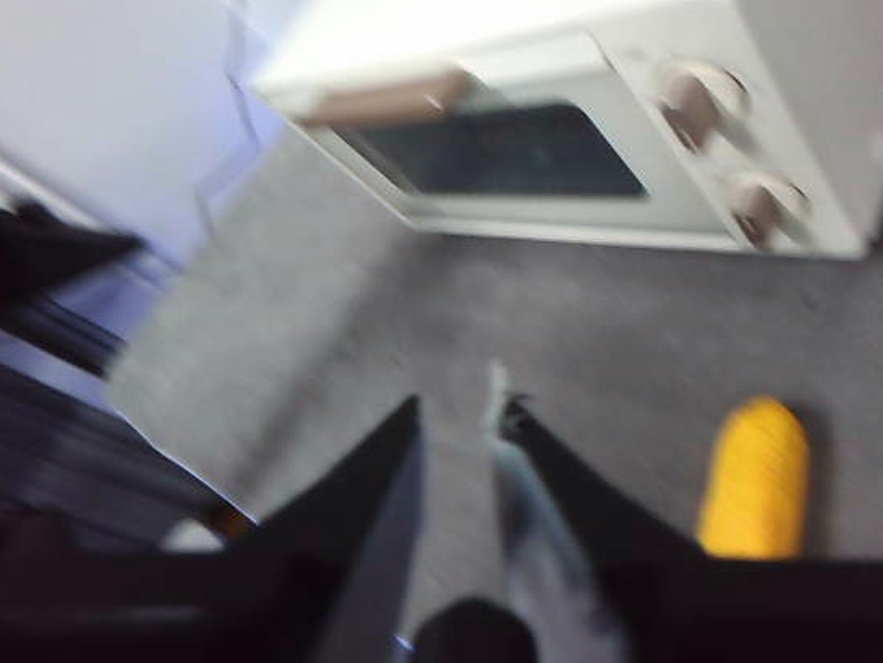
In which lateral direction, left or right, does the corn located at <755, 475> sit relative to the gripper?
Right
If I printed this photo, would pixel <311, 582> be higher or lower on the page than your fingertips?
Lower
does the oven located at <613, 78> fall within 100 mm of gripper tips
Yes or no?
No
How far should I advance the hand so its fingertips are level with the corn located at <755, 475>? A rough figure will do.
About 15 cm
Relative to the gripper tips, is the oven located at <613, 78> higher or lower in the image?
Higher
